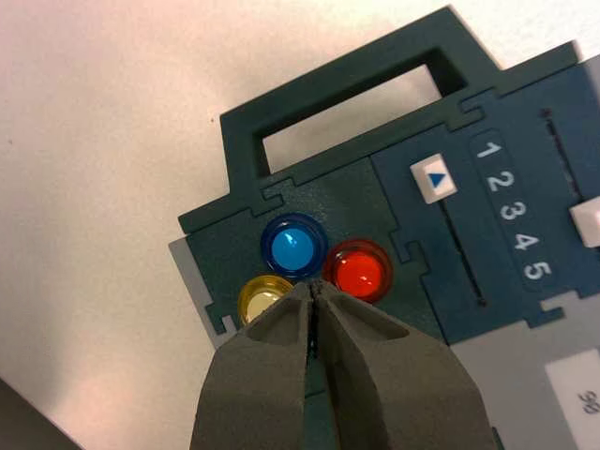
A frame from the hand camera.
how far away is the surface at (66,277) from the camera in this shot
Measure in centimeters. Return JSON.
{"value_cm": 30.3}
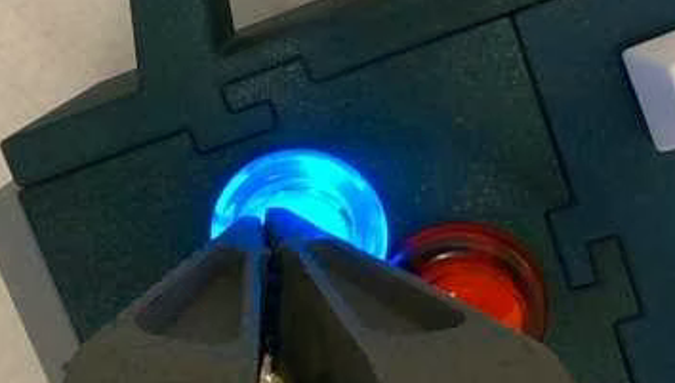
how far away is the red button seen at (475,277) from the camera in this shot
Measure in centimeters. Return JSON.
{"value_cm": 15.3}
